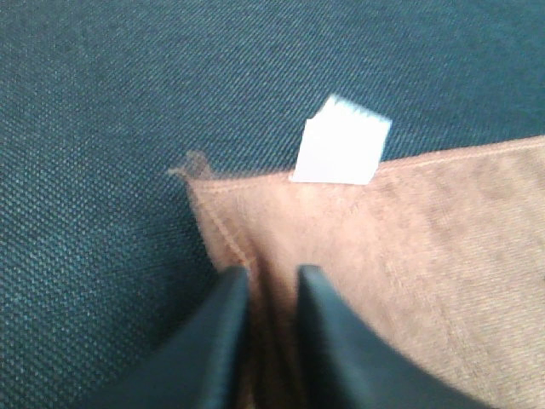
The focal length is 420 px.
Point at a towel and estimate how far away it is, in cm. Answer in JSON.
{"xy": [410, 247], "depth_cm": 15.2}
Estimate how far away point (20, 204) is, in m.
0.15
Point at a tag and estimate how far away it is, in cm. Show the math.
Location: (341, 141)
Opposite edges: (302, 134), (380, 158)
Span in the image = sqrt((380 - 302)^2 + (158 - 134)^2) = 82 px
Actual span ≈ 3.4 cm
Depth = focal length * actual span / span in the image = 420 * 3.4 / 82 = 17.4 cm
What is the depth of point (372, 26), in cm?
22.0
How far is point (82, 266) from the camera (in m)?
0.14
